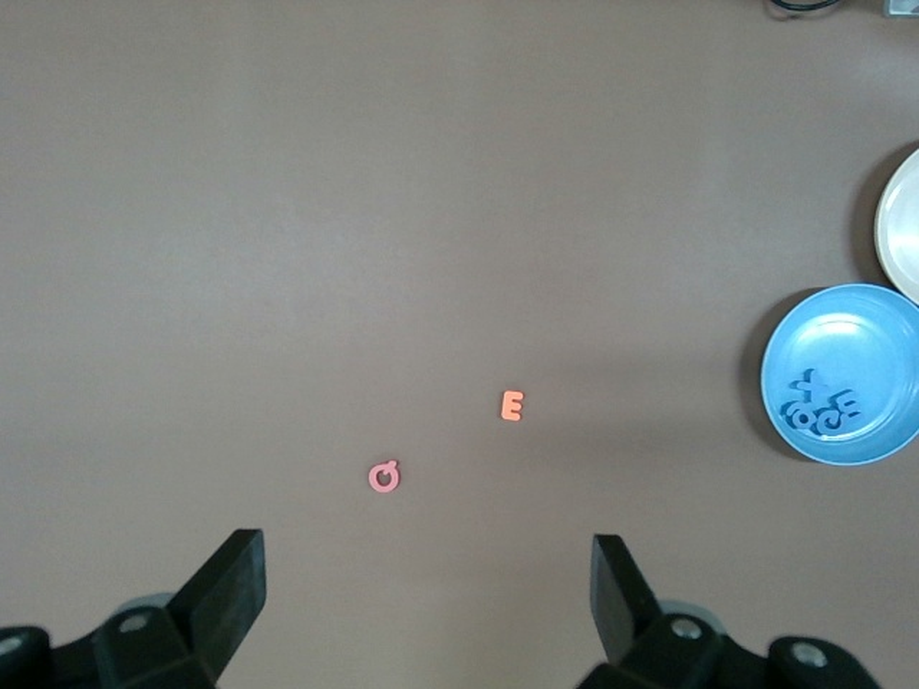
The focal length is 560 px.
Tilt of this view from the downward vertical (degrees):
4
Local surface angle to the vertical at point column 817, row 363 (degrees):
89
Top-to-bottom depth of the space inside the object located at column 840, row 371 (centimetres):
1.9
